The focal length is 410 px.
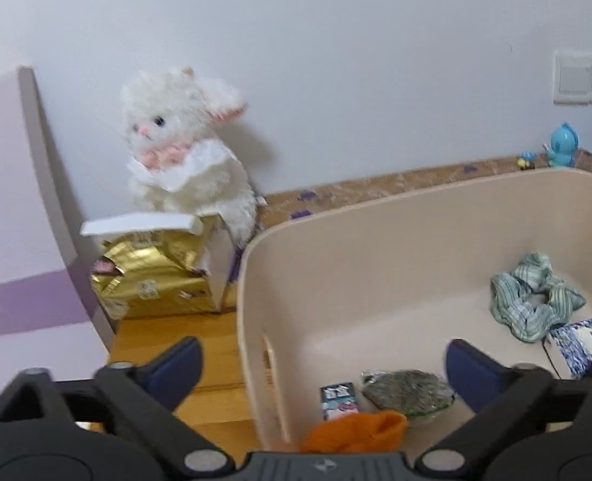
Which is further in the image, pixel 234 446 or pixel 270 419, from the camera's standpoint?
pixel 234 446

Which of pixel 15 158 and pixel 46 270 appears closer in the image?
pixel 15 158

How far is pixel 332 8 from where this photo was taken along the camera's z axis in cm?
45.2

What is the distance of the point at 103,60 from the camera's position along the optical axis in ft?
1.495

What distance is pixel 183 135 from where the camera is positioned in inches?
16.62

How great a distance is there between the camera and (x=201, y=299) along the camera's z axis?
1.235 feet

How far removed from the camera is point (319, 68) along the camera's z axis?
1.624 feet

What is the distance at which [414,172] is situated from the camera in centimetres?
57.3

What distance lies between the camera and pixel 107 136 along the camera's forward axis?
20.15 inches

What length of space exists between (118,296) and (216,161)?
174mm

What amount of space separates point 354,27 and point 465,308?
1.212ft

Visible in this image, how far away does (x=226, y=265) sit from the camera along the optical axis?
16.64 inches

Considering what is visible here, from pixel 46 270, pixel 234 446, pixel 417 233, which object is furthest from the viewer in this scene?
pixel 46 270

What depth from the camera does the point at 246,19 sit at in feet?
1.483

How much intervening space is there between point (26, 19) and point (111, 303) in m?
0.407

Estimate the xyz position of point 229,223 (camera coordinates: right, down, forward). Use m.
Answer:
(-0.074, -0.019, 0.450)

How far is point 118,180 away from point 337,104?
328 millimetres

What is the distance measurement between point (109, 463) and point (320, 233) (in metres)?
0.235

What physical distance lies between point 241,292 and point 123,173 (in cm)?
40.8

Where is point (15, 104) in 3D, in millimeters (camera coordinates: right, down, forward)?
(-375, -179, 421)

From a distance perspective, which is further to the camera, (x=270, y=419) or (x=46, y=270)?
(x=46, y=270)

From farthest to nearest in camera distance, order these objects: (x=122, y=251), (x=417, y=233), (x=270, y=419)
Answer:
(x=122, y=251) > (x=417, y=233) > (x=270, y=419)

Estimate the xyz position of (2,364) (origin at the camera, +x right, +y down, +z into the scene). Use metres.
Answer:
(-0.529, 0.216, 0.561)
